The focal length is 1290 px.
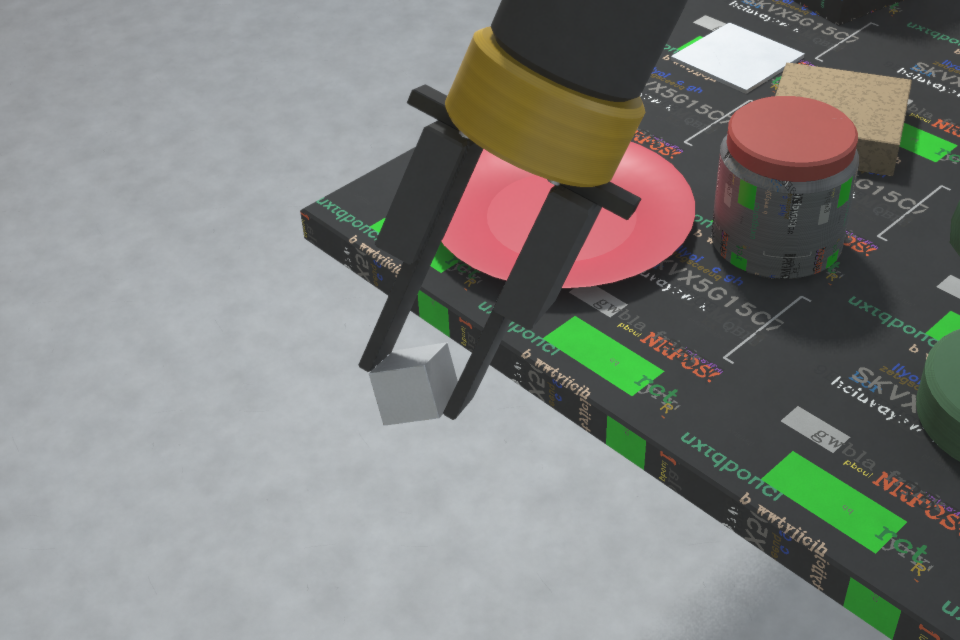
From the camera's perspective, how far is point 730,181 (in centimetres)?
83.8

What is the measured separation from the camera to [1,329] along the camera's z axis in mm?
2051

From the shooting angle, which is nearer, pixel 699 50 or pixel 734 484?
pixel 734 484

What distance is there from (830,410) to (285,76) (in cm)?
201.0

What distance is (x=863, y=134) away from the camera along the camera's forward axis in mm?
943

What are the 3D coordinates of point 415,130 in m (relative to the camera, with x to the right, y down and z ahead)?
(-0.123, -0.360, 2.445)

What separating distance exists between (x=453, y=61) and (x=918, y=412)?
1985 millimetres

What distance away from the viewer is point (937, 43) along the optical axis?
1094mm

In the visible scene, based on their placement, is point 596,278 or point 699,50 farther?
point 699,50

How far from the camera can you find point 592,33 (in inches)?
16.04

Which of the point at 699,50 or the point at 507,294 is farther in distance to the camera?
the point at 699,50

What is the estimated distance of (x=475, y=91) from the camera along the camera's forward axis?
1.397 ft

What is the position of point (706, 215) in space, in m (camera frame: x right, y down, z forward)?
(0.163, -0.075, 0.923)

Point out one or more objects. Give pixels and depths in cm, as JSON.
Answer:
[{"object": "block", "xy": [414, 383], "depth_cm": 48.2}]

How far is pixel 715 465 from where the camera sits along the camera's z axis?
2.441 ft

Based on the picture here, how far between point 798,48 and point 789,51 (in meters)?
0.016

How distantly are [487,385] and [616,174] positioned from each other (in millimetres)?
991

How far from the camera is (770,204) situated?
0.823m
